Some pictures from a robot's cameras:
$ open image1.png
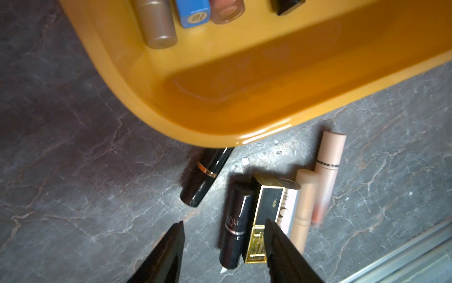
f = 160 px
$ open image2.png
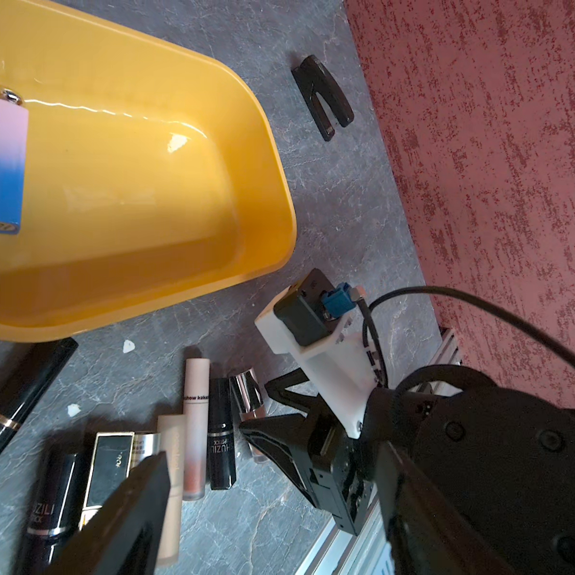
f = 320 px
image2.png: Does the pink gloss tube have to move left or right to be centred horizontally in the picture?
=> right
